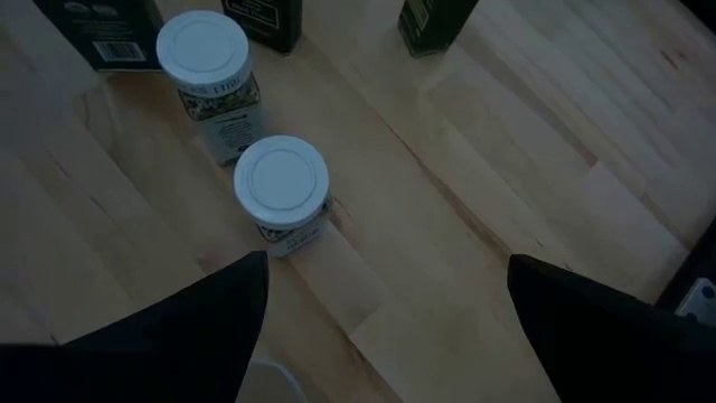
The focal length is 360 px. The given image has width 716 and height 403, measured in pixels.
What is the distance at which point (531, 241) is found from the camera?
30.5cm

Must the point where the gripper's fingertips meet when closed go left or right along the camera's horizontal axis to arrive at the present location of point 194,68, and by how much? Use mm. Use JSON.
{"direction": "left", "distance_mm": 93}

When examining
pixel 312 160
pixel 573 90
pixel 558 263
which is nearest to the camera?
pixel 312 160

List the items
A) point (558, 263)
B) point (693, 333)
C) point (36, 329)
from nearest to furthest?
1. point (693, 333)
2. point (36, 329)
3. point (558, 263)

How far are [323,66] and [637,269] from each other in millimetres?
326

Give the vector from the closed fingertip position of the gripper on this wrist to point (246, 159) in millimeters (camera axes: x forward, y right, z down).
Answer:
(64, -65, -39)

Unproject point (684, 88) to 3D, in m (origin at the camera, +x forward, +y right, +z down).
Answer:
(0.382, 0.343, -0.121)

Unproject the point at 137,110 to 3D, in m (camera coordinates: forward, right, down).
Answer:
(0.277, -0.172, -0.071)

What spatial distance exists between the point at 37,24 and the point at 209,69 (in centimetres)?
21.7

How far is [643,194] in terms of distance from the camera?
338 millimetres

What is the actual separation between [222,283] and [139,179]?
0.228m

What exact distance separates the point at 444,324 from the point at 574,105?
24.7 cm

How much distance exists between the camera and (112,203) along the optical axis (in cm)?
25.7

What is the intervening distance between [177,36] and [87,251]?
0.163 m

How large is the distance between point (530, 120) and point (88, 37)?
14.14 inches

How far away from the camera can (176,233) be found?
0.849 ft

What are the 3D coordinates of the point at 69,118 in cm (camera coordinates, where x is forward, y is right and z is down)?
(26.7, -21.6, -6.3)

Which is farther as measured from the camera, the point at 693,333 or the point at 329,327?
the point at 329,327

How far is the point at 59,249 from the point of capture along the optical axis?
24.3 cm

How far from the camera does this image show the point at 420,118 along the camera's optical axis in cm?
31.8

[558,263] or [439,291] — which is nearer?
[439,291]

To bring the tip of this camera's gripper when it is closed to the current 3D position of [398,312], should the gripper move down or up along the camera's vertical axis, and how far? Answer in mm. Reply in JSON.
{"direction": "down", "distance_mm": 63}

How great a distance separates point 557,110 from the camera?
0.346 m

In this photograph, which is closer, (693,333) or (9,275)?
(693,333)

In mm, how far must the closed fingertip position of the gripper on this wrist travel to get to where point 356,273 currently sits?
168

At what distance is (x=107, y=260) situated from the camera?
24.7 cm

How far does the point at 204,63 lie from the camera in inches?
7.12
